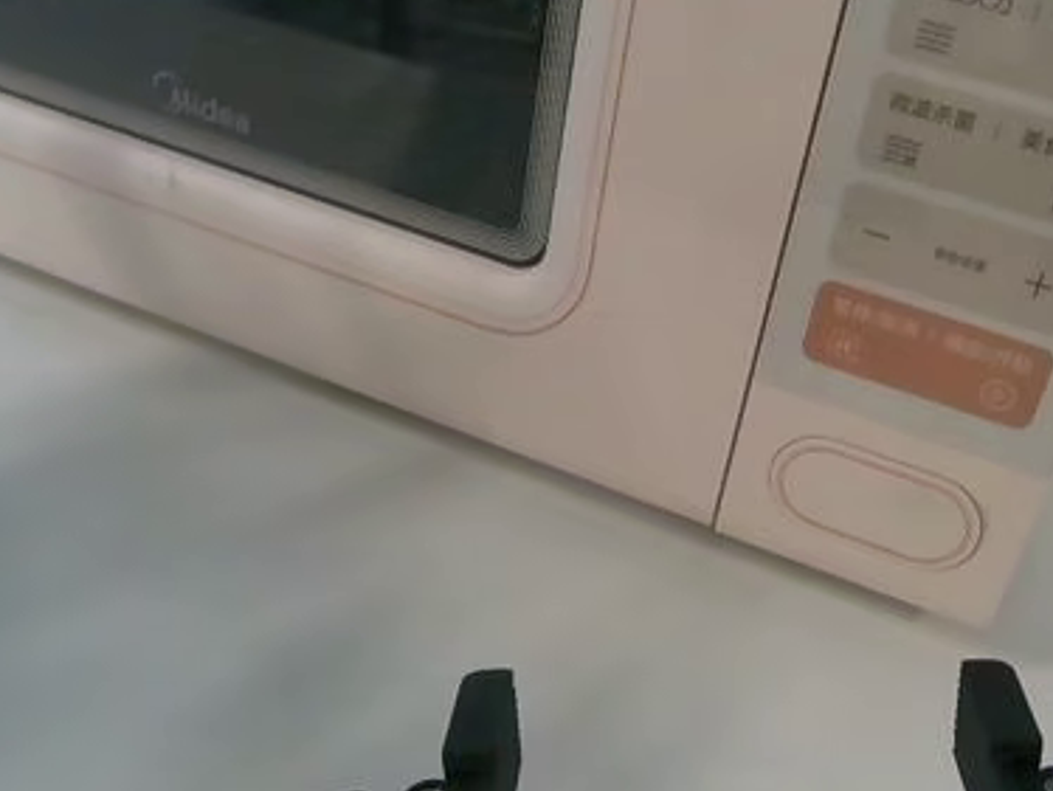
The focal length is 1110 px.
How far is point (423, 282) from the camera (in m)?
0.32
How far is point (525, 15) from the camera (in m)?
0.28
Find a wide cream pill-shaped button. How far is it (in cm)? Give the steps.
Location: (877, 496)
Opposite edges: (774, 469), (979, 540)
Span in pixels = √((979 - 774)² + (540 - 469)²) = 217 px
Physical span ≈ 5.7 cm
Depth = focal length · physical span / span in pixels = 1110 · 5.7 / 217 = 29.2 cm
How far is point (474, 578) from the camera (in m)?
0.30
